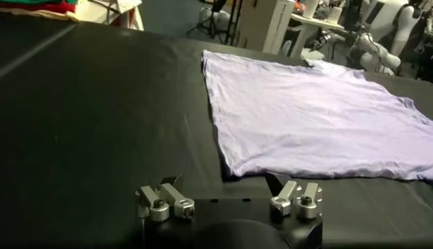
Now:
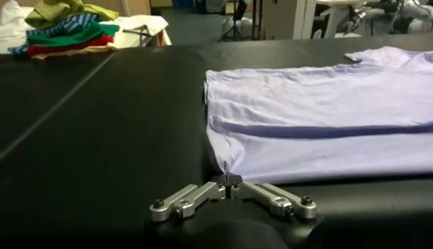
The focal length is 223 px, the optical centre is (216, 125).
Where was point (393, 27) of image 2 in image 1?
[350, 54]
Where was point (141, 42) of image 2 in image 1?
[108, 18]
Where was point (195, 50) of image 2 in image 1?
[167, 42]
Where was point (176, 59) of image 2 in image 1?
[145, 49]
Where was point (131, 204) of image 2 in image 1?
[71, 214]
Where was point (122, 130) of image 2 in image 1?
[71, 123]
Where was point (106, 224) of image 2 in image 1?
[37, 236]
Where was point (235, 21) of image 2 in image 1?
[213, 13]
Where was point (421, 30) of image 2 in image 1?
[370, 63]
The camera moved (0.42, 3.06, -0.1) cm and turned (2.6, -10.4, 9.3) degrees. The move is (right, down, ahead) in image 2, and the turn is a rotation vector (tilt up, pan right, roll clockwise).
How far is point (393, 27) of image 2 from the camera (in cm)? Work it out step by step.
Match in image 1: (350, 54)
Lens distortion: small
Without the rotation = (350, 54) rotated by (-2.6, 10.4, -9.3) degrees = (394, 30)
Disparity in y = 30 - 27 = 3 px, too small to triangulate
Depth by eye ≈ 188.9 cm
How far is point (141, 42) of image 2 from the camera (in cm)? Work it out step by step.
Match in image 1: (108, 18)
Lens distortion: small
Without the rotation = (108, 18) rotated by (-2.6, 10.4, -9.3) degrees = (142, 51)
Disparity in y = 51 - 42 = 9 px, too small to triangulate
Depth by eye ≈ 79.2 cm
